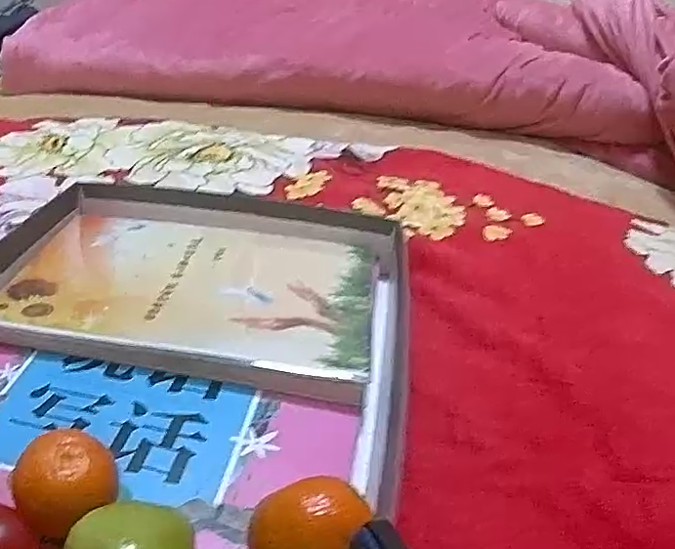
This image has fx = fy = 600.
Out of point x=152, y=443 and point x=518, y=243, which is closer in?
The nearer to the camera, of point x=152, y=443 and point x=518, y=243, is point x=152, y=443.
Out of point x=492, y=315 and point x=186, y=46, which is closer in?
The nearer to the camera, of point x=492, y=315 and point x=186, y=46, is point x=492, y=315.
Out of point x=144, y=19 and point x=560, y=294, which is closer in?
The nearer to the camera, of point x=144, y=19 and point x=560, y=294, is point x=560, y=294.
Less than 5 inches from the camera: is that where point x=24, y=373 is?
nope
